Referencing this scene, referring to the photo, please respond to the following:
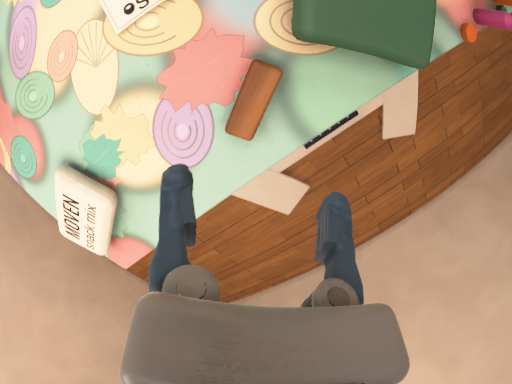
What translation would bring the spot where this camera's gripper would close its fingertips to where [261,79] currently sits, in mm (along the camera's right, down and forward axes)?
(6, -165, 170)

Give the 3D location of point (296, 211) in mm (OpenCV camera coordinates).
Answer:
(279, 134, 1492)

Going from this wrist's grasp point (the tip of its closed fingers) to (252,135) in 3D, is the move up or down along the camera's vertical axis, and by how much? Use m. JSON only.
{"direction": "up", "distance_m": 0.092}

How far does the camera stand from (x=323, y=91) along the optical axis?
33.0 centimetres

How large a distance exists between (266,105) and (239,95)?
44 mm

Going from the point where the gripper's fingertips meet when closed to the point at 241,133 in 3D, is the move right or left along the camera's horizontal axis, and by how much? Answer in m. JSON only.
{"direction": "left", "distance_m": 0.025}

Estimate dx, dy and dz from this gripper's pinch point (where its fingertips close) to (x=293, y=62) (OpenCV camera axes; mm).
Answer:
(57, -204, 178)

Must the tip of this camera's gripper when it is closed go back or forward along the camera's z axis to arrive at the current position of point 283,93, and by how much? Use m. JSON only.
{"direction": "forward", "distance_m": 0.209}

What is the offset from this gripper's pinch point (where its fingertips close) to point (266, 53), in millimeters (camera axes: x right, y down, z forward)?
(15, -214, 169)

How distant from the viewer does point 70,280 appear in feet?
4.406

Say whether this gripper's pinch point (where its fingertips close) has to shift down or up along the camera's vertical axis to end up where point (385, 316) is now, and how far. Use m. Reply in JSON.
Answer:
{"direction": "down", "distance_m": 0.034}

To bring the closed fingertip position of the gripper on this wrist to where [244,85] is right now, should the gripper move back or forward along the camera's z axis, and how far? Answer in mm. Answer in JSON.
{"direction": "forward", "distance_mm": 176}

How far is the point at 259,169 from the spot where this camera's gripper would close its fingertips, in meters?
0.299

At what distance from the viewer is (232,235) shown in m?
1.614

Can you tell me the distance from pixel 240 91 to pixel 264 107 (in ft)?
0.146

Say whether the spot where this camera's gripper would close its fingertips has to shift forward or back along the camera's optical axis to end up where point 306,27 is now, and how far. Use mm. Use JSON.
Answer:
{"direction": "forward", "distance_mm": 86}

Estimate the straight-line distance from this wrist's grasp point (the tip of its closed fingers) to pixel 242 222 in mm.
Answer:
1431

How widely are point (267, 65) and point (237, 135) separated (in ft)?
0.400

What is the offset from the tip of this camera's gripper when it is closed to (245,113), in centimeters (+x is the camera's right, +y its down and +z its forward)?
(-1.8, -12.2, 20.1)

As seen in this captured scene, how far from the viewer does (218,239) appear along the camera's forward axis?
1.637 meters
